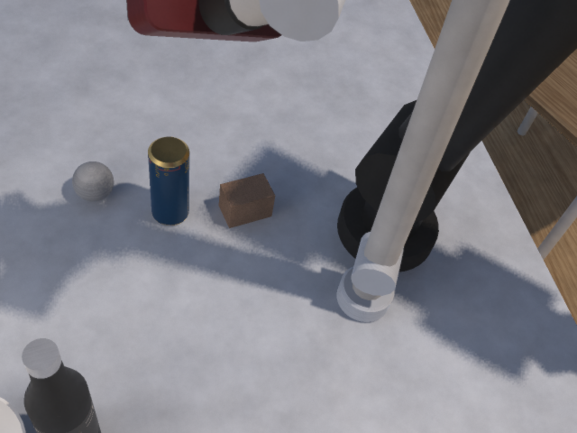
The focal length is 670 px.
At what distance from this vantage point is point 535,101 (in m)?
1.475

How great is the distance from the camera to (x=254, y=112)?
3.650 feet

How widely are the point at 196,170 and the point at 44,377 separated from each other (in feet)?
1.609

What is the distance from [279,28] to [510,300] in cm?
63.0

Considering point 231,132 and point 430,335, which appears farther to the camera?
point 231,132

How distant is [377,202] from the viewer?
2.853ft

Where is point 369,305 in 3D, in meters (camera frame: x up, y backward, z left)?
(-0.116, -0.878, -0.105)

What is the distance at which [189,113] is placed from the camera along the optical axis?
1093 millimetres

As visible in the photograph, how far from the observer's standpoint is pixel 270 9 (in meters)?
0.459

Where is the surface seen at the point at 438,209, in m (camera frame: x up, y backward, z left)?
(0.010, -1.036, -0.230)

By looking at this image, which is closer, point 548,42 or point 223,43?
point 548,42

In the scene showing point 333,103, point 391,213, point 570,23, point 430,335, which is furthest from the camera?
point 333,103

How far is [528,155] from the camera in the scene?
2.020 m

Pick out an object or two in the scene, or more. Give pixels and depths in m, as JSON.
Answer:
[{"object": "can", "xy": [169, 179], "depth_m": 0.871}, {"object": "ball", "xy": [93, 181], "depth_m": 0.924}, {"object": "box", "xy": [246, 200], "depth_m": 0.935}, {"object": "bottle", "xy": [56, 392], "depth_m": 0.614}]

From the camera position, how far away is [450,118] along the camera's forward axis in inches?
24.41

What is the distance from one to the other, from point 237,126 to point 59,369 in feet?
1.901

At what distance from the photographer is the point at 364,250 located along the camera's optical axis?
0.834 metres

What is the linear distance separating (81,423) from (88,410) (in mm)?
13
